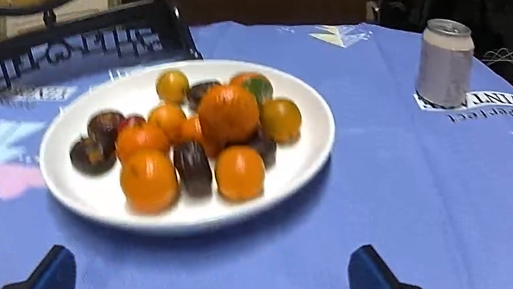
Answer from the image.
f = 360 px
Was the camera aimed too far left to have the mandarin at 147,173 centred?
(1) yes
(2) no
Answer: (2)
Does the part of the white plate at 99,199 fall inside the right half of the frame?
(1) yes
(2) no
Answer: (2)
